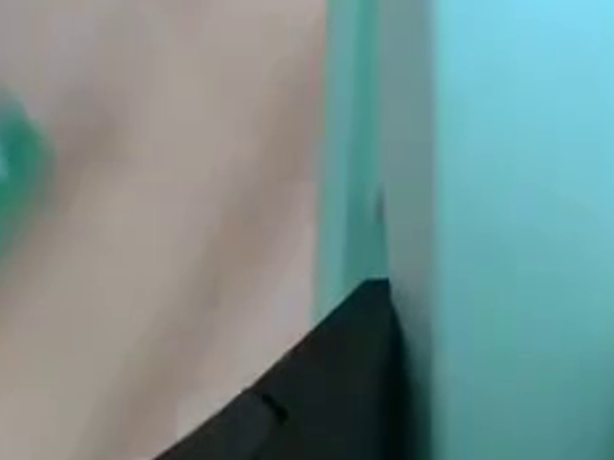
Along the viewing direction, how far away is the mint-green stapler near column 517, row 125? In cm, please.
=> 8.8 centimetres.
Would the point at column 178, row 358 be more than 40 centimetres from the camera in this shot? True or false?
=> False.
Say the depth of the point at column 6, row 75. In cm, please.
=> 22.7 centimetres.
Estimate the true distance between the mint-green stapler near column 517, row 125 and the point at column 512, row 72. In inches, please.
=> 0.2 inches.
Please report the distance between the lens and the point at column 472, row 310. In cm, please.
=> 8.7 centimetres.
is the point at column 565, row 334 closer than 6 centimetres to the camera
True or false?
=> False.
